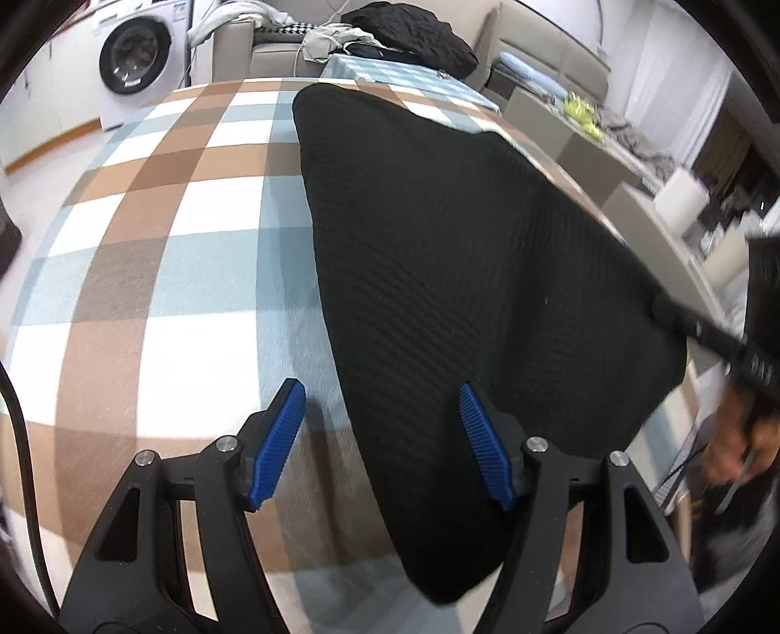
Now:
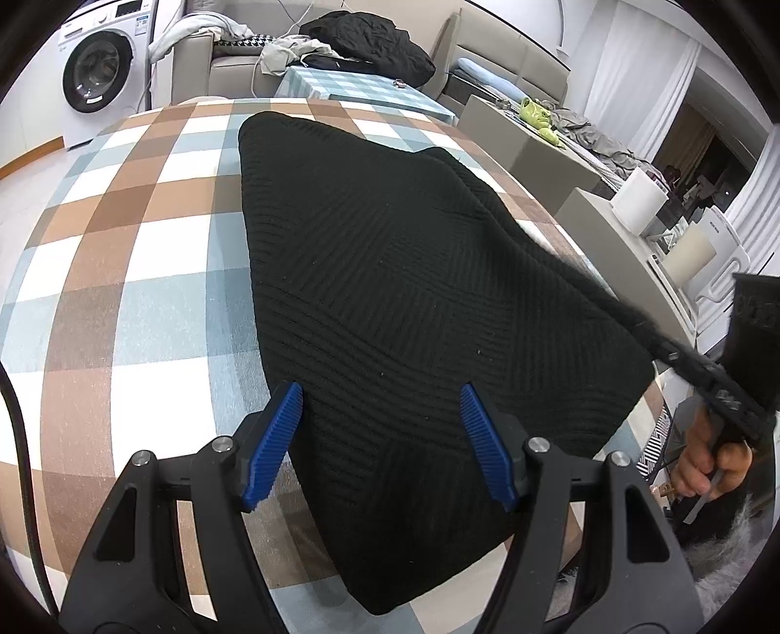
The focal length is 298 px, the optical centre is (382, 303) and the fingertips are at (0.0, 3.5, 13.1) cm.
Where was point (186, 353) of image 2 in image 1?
[232, 307]
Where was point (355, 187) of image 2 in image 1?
[416, 156]
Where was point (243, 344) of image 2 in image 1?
[296, 300]
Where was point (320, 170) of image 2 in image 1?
[380, 139]
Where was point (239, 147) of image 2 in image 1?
[294, 116]
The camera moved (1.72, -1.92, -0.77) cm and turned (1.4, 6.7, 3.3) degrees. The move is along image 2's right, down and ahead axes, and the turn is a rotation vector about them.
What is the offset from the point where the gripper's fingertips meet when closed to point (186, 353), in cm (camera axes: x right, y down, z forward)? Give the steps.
Match in image 1: (232, 307)
Lens distortion: too large to triangulate
Depth by eye: about 15.3 cm
Right of the camera: about -12.1 cm
Down from the camera: about 3.1 cm
From the fingertips = (right, down, depth) - fingertips = (-12.1, 3.1, 15.3) - (0.0, 3.5, 13.1) = (-12.1, -0.4, 2.2) cm
Between the fingers? no
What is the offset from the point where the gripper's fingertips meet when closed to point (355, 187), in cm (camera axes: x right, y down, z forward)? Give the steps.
Match in image 1: (416, 156)
Lens distortion: too large to triangulate
Depth by eye: about 24.3 cm
Right of the camera: about -2.3 cm
Down from the camera: about -10.1 cm
From the fingertips = (right, down, depth) - fingertips = (-2.3, -10.1, 24.3) - (0.0, 3.5, 13.1) = (-2.3, -13.6, 11.2) cm
Between the fingers? no
